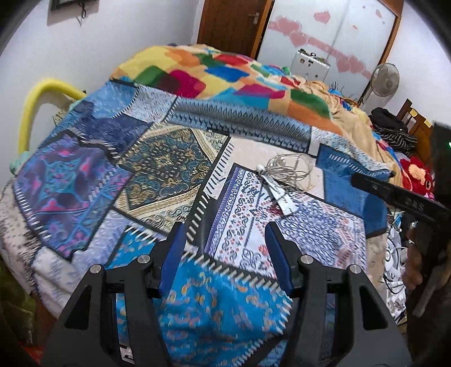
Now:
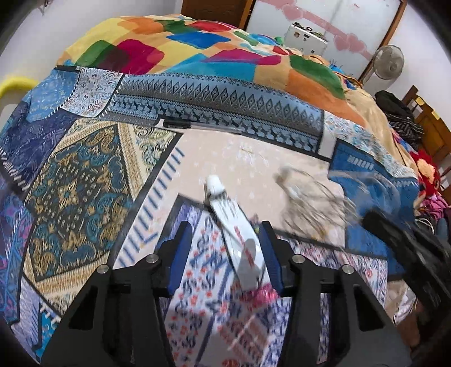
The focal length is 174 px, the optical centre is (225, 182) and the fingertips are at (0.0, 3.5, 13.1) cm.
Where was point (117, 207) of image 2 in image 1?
[202, 166]
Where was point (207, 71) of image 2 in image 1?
[239, 101]
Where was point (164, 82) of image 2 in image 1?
[211, 106]
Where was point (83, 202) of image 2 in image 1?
[177, 164]
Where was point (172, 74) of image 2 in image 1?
[216, 102]
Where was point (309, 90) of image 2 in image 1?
[302, 113]
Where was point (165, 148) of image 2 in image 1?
[223, 142]
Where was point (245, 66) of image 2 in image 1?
[262, 99]
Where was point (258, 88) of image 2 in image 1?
[270, 113]
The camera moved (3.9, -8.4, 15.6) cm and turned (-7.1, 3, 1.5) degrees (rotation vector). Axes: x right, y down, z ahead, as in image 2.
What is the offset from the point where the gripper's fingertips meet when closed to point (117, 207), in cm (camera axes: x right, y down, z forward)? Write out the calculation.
Match in image 1: (202, 166)
Lens distortion: too large to triangulate
Depth ≈ 13.4 cm
Right of the camera ≈ -9.7 cm
Down from the camera ≈ 2.3 cm
Offset = (right, down, depth) − fingertips = (-9.7, 2.3, 13.4) − (0.0, 3.5, 13.1) = (-9.7, -1.2, 0.3) cm
Between the fingers? no
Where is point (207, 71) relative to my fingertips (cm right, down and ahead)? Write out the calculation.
Match in image 1: (239, 101)
Lens distortion: too large to triangulate
Depth ≈ 22.4 cm
Right of the camera ≈ -2.7 cm
Down from the camera ≈ -16.9 cm
Offset = (right, down, depth) − fingertips = (-2.7, -16.9, 22.4) − (0.0, 3.5, 13.1) = (-2.7, -20.4, 9.3) cm
Between the fingers? no
